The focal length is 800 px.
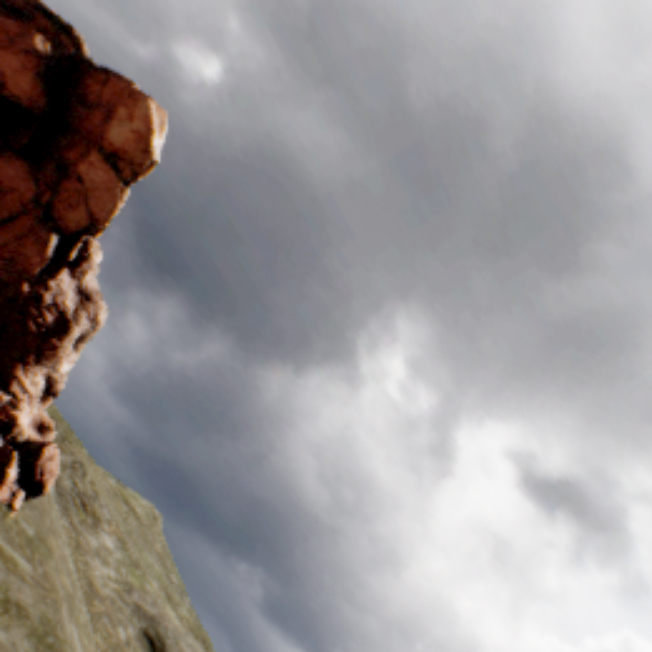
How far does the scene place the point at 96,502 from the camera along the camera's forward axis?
49.5 m

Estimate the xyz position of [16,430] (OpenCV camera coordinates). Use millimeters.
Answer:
(-8080, 2951, 22425)

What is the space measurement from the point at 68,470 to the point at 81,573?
1002cm

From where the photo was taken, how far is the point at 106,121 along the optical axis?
25.2 meters

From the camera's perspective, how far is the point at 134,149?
2472 cm

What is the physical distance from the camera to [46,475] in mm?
22871

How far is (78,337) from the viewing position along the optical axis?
2742 cm

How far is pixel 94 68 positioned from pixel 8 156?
4.77 meters

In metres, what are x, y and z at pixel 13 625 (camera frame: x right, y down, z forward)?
(-6.93, 6.88, 18.52)

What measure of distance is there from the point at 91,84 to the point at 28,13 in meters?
2.59

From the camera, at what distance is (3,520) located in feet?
68.5

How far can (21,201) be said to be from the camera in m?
23.7

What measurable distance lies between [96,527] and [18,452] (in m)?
26.5

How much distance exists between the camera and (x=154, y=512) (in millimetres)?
79220

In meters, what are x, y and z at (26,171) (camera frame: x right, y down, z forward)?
(-7.94, -3.96, 23.64)

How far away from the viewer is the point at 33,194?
2378 cm
